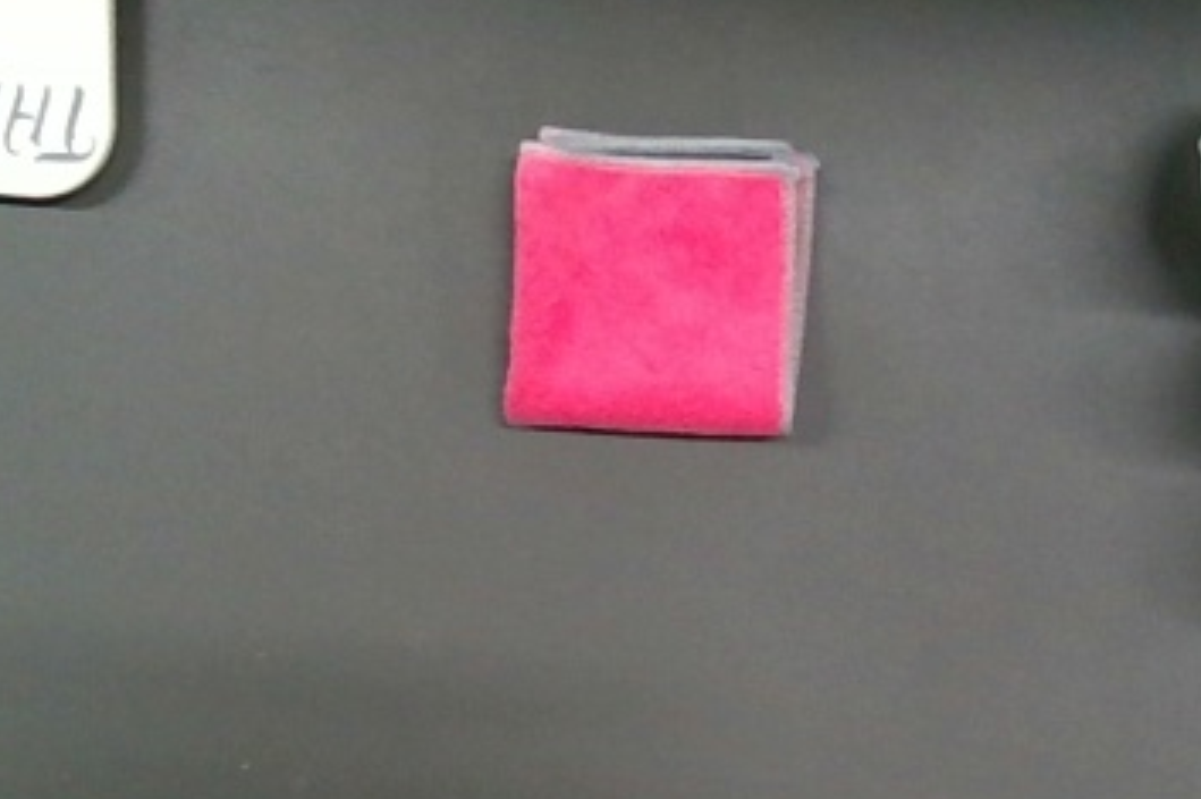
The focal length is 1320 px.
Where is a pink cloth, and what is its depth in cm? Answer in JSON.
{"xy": [661, 249], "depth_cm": 53.7}
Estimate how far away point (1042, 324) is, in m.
0.559
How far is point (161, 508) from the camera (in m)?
0.582
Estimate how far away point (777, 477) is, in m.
0.573
